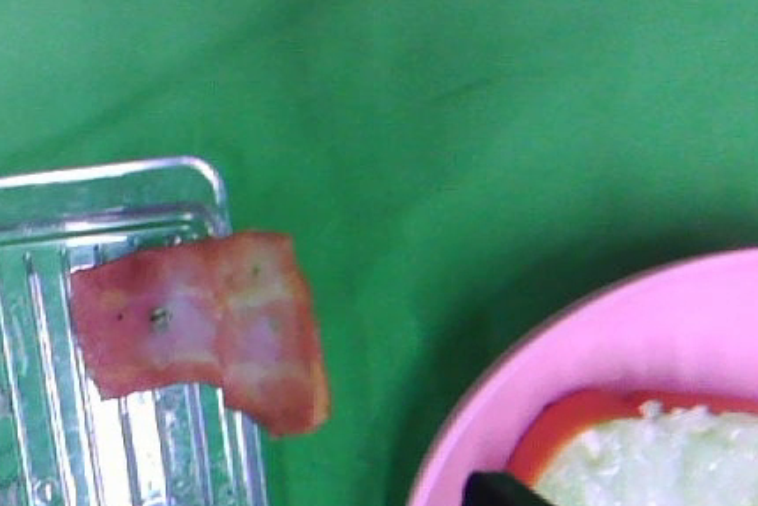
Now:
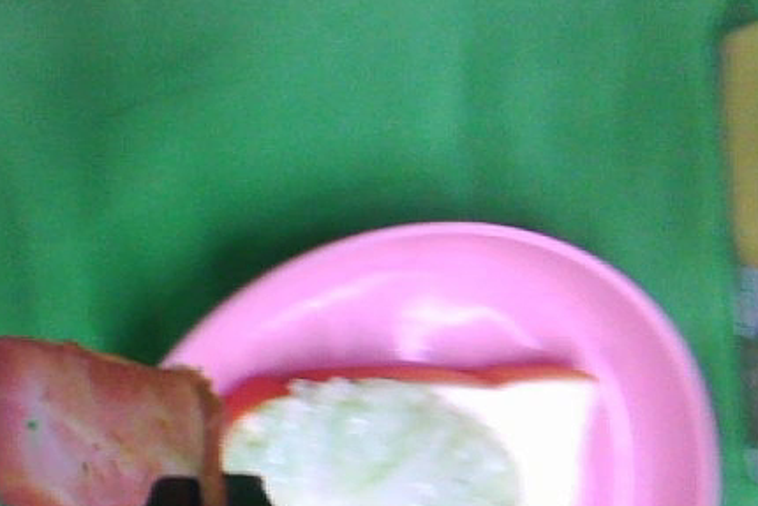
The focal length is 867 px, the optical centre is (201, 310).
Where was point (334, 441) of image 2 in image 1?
[692, 473]
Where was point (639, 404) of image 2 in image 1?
out of view
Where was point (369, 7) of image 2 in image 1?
out of view
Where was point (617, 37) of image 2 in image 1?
out of view
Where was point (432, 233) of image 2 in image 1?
out of view
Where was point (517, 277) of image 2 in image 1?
out of view
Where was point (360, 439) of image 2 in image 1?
[724, 476]
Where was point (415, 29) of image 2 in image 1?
out of view
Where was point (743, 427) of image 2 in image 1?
out of view
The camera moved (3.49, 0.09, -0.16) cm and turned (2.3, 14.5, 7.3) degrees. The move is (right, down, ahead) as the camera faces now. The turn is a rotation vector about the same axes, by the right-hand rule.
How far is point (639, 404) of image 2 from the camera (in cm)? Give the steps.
In image 1: out of view, so can't triangulate
Depth by eye ~ 30.6 cm
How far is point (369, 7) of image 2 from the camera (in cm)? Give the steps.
In image 1: out of view, so can't triangulate
Depth by eye ~ 28.7 cm
